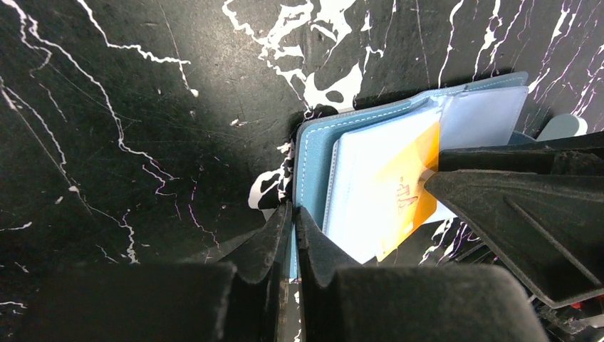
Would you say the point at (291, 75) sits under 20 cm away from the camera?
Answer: yes
